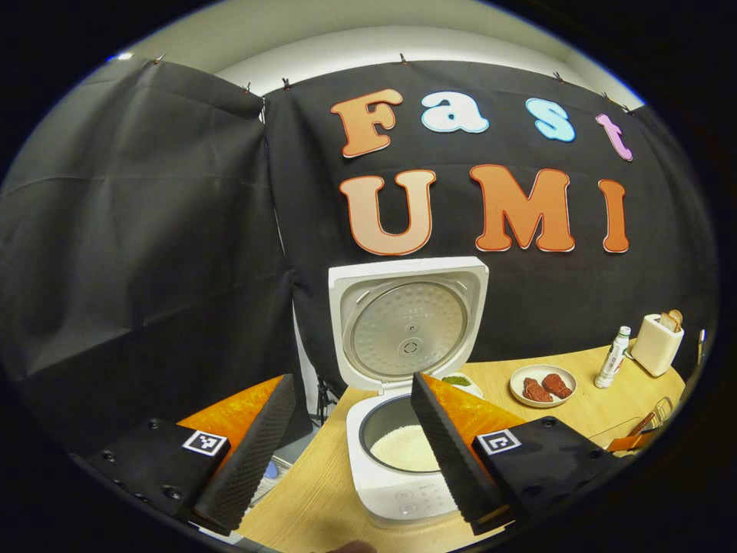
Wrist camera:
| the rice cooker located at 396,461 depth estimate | 11.5 in |
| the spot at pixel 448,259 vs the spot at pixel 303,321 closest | the spot at pixel 448,259 |
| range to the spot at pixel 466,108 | 24.8 in |
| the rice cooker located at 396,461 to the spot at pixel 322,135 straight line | 44.1 in |
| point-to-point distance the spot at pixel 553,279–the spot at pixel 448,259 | 24.0 in |
